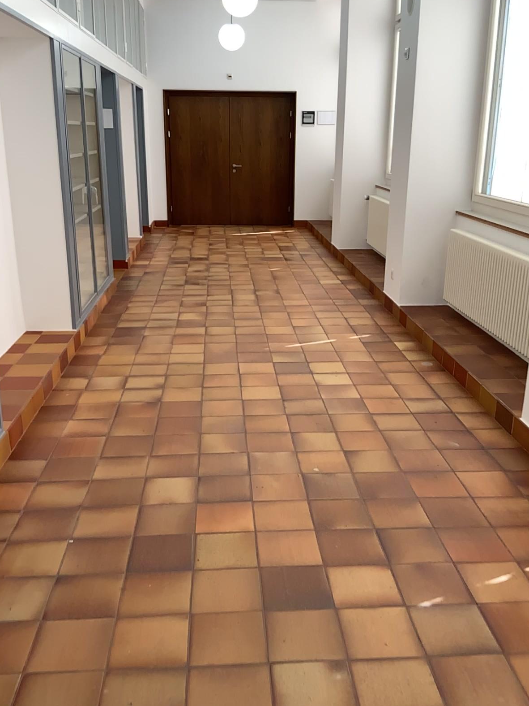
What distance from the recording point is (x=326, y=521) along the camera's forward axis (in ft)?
9.89

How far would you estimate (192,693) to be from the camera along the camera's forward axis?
2.09m

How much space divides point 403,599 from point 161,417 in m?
1.94

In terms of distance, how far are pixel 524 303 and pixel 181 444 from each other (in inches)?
87.9

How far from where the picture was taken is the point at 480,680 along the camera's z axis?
216cm

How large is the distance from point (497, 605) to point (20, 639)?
1608 mm

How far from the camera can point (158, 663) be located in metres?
2.20

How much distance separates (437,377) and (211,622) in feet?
9.18

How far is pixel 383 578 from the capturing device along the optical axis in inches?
104

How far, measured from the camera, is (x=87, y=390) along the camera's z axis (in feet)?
14.5

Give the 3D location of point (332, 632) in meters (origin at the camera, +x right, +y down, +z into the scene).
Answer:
(0.22, 0.92, 2.35)

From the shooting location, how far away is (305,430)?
3910 millimetres

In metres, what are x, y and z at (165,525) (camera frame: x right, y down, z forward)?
(-0.41, 0.71, 2.98)

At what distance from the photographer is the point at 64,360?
488 centimetres

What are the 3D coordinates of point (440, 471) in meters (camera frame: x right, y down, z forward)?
(0.85, 0.57, 3.48)

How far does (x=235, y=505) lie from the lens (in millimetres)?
3141
